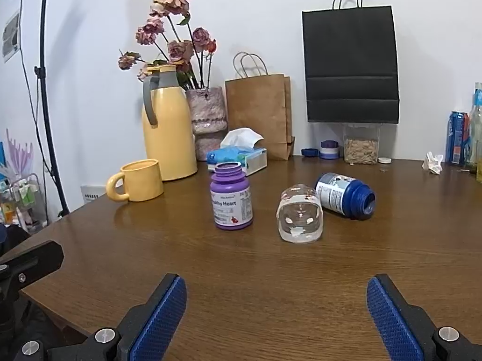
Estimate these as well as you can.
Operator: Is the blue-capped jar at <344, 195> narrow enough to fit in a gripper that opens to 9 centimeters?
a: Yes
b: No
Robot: a: Yes
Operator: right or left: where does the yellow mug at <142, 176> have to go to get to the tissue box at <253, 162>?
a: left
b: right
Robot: b: right
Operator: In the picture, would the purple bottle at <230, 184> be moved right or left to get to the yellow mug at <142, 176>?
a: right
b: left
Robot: b: left
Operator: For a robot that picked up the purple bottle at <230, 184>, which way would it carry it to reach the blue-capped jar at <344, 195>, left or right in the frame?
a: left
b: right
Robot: b: right
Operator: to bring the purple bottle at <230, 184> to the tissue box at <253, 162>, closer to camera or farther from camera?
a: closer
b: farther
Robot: b: farther
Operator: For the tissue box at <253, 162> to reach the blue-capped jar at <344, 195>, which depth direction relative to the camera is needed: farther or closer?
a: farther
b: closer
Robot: b: closer
